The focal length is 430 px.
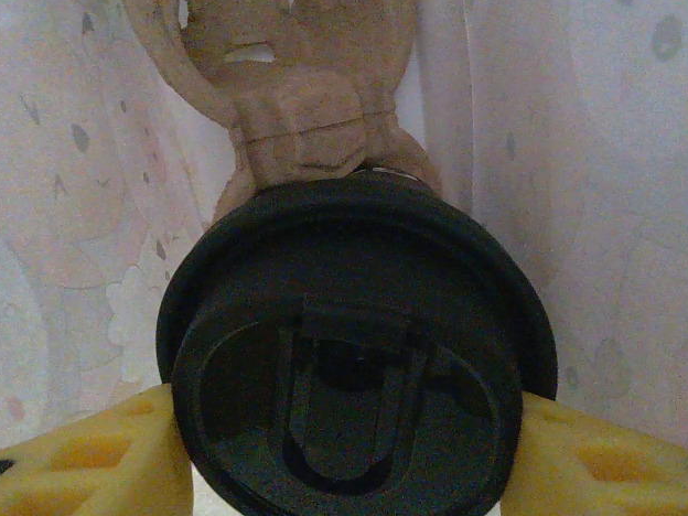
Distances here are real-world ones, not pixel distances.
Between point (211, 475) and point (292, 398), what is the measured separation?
1.05 inches

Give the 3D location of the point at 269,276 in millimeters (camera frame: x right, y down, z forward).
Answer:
(-13, 3, 78)

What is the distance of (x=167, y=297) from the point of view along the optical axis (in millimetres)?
94

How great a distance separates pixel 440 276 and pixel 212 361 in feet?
0.15

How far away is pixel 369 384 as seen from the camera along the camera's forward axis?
8.0 centimetres

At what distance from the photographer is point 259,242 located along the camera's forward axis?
89mm

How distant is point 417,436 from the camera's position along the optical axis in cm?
8.2

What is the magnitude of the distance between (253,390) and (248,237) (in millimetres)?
30

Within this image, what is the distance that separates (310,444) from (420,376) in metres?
0.03

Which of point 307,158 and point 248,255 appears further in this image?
point 307,158

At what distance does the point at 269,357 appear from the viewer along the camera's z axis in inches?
3.12

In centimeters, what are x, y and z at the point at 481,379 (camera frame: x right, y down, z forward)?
(2.4, 2.1, 7.5)

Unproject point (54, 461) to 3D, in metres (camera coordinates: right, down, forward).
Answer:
(-0.046, 0.032, 0.068)

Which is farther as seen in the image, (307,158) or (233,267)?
(307,158)

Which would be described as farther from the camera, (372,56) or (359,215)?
(372,56)

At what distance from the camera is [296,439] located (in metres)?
0.09

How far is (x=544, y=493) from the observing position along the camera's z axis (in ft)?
0.24

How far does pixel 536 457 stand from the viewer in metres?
0.08

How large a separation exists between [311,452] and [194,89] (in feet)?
0.29

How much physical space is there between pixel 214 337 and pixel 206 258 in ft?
0.07

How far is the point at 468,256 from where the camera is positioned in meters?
0.09
